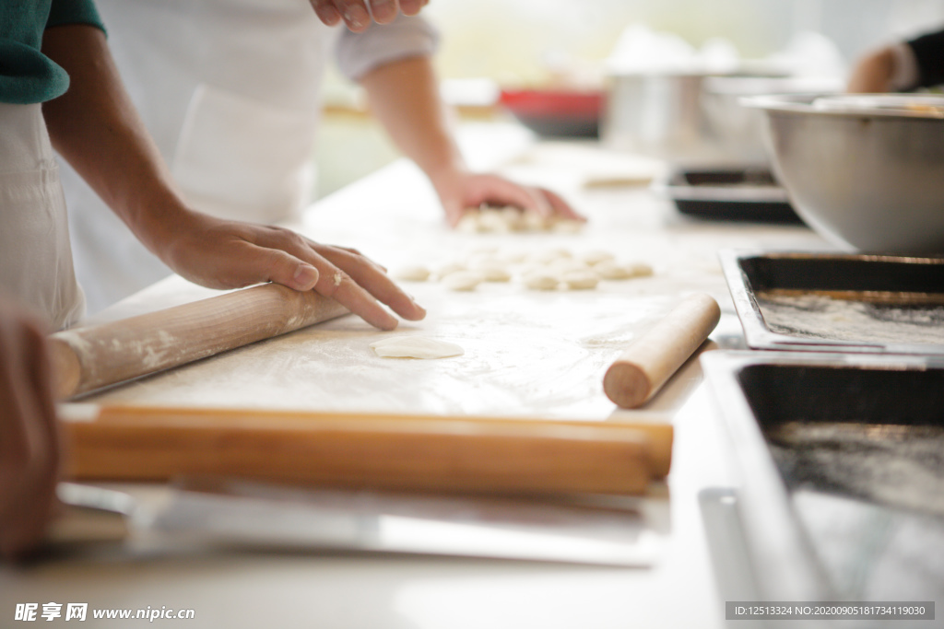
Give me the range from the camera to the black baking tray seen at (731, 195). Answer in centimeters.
Approximately 122.6 cm.
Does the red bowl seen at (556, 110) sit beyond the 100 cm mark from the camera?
Yes.
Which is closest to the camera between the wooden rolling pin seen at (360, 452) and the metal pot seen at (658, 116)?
The wooden rolling pin is closer to the camera.
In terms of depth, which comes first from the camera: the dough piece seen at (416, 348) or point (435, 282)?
The dough piece seen at (416, 348) is closer to the camera.
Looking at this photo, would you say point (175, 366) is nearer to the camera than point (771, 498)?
No.
